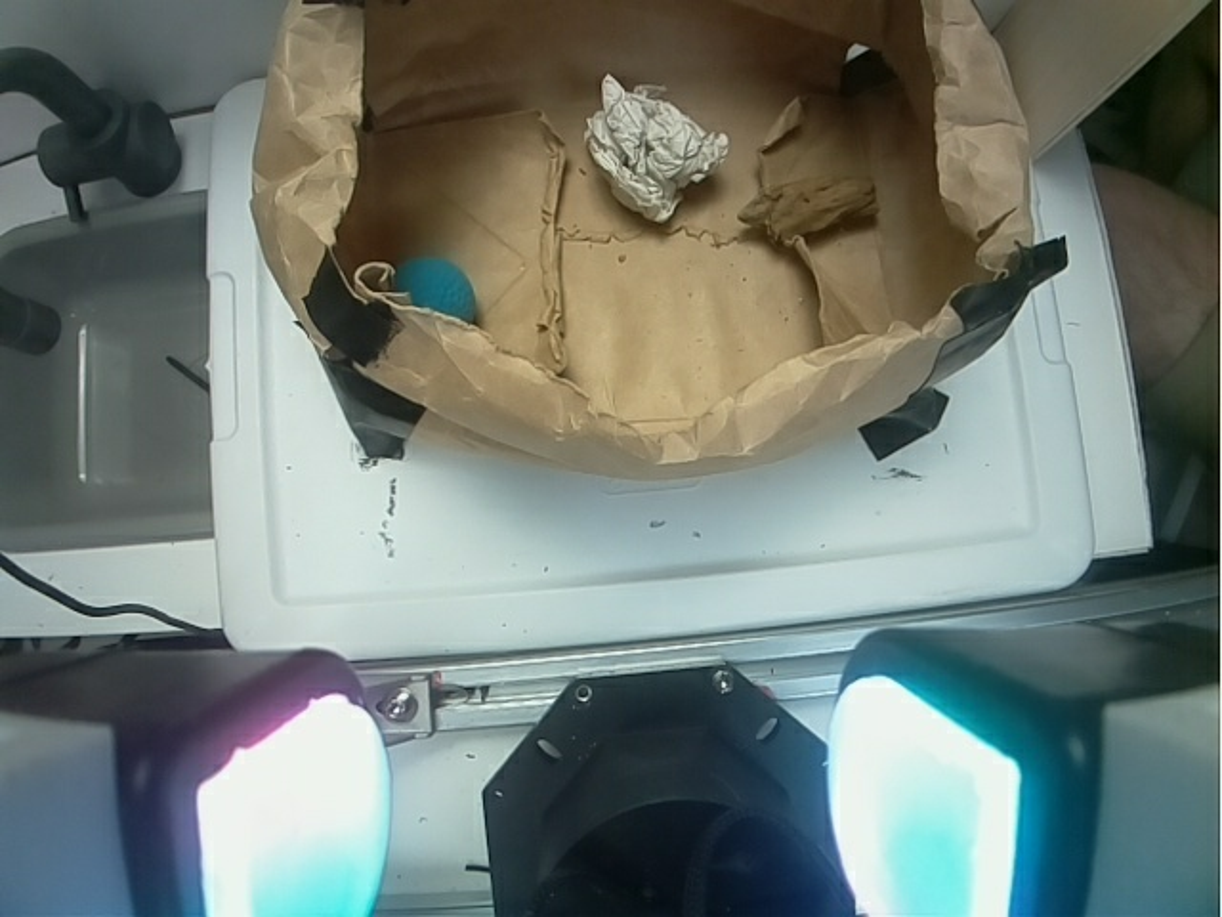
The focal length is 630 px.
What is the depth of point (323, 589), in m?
0.292
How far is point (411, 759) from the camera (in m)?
0.285
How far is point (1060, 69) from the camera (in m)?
0.265
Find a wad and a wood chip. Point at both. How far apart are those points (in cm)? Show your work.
Wad: pixel (650, 146), depth ≈ 27.4 cm
Wood chip: pixel (812, 203), depth ≈ 27.7 cm
Gap in the image plane ≈ 7.7 cm
Depth gap = 27.7 − 27.4 = 0.3 cm
Straight-line distance = √(gap in the image plane² + depth gap²) = √(7.7² + 0.3²) = 7.7 cm
